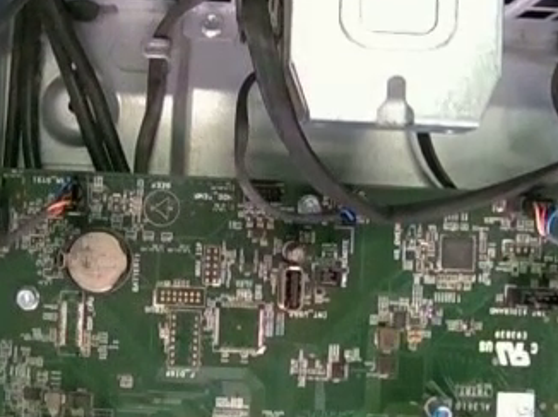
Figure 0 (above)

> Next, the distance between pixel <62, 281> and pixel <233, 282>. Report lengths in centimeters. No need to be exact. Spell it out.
Six centimetres
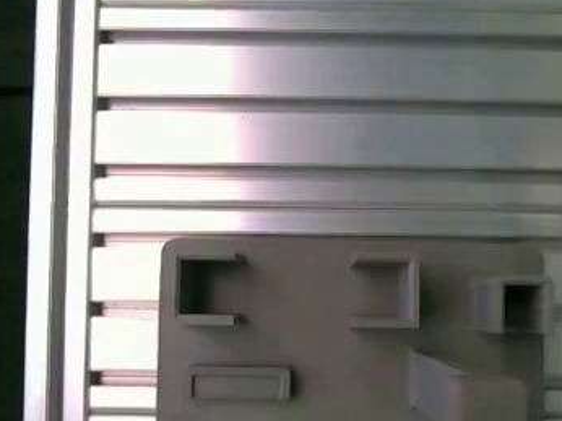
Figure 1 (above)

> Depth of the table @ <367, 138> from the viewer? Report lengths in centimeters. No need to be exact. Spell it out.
Thirty-eight centimetres
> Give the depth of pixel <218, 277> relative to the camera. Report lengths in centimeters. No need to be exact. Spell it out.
Thirty-seven centimetres
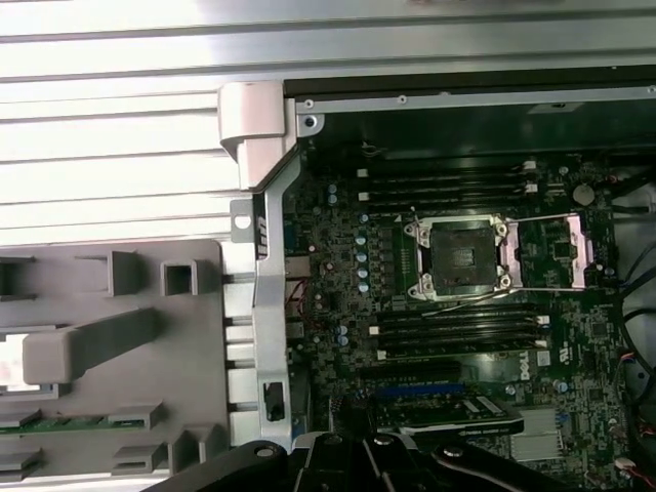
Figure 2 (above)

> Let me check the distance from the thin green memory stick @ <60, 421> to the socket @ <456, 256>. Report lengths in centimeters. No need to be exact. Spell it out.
Thirty-eight centimetres
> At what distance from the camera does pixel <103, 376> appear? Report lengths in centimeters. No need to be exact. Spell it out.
Thirty-seven centimetres
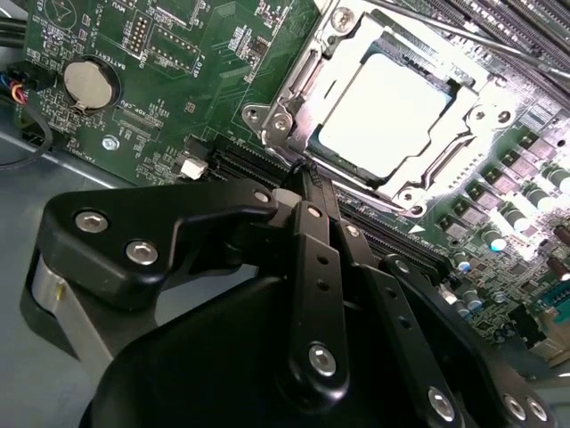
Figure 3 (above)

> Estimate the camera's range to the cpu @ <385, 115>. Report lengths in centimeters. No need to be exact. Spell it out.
Fifteen centimetres
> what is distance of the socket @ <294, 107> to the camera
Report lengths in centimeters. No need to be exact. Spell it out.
Fifteen centimetres
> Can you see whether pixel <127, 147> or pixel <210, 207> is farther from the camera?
Pixel <127, 147>
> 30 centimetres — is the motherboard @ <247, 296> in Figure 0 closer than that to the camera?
Yes
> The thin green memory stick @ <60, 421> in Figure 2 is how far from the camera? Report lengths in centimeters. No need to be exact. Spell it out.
Thirty-six centimetres
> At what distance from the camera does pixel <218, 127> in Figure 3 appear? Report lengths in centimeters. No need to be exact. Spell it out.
Sixteen centimetres
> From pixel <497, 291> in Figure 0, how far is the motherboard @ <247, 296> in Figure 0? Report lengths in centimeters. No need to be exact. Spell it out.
Nine centimetres
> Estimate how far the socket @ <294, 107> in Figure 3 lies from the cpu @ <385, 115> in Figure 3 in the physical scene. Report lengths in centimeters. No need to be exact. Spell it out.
Four centimetres
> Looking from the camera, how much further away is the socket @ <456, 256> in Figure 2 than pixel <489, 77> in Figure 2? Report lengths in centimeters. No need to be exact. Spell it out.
Fifteen centimetres
